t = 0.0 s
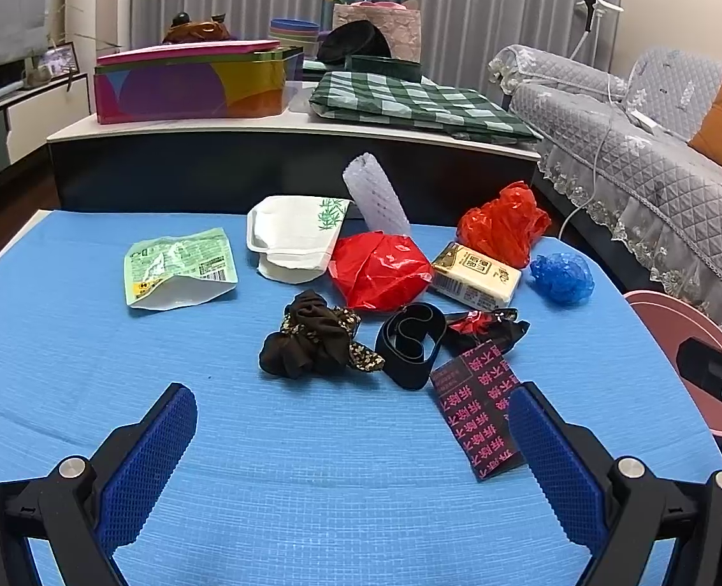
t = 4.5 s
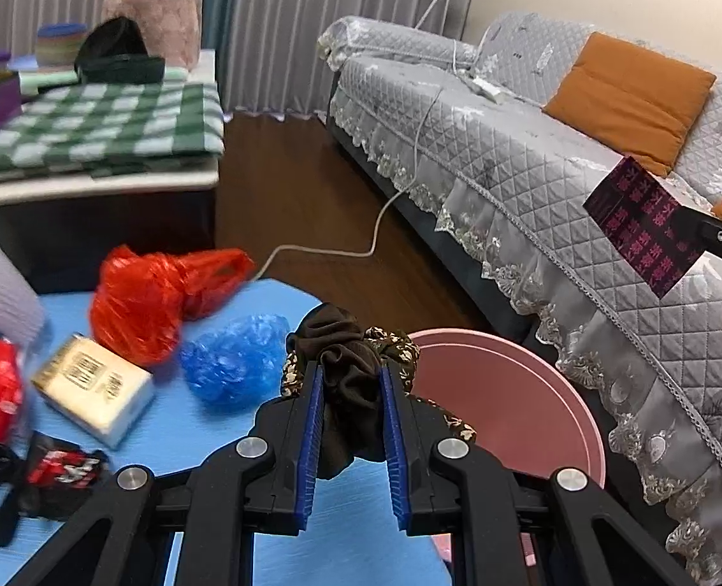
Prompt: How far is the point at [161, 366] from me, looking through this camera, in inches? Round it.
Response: 10 inches

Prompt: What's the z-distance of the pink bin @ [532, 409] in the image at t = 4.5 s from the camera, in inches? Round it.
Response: 15 inches

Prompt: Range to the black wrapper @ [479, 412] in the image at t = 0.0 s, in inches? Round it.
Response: 9 inches

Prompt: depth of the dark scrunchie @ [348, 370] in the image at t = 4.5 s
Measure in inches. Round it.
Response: 5 inches

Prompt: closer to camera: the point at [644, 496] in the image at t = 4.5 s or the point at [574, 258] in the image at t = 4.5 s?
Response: the point at [644, 496] in the image at t = 4.5 s

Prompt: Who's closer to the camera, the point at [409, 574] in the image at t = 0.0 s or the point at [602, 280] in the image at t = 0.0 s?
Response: the point at [409, 574] in the image at t = 0.0 s

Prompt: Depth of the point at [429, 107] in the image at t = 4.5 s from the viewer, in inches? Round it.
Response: 35 inches

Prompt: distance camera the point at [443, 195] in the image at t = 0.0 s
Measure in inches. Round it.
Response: 16 inches

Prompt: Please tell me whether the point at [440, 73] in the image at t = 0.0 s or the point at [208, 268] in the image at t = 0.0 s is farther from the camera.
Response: the point at [440, 73] in the image at t = 0.0 s

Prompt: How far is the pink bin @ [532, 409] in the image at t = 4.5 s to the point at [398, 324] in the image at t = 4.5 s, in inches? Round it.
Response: 17 inches

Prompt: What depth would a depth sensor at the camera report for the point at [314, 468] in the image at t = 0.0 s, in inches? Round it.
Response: 8 inches

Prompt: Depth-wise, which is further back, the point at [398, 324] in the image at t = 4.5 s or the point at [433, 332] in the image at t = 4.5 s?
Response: the point at [398, 324] in the image at t = 4.5 s

